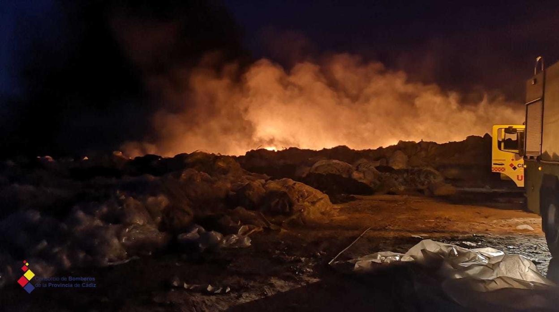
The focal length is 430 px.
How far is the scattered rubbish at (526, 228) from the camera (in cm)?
833.6
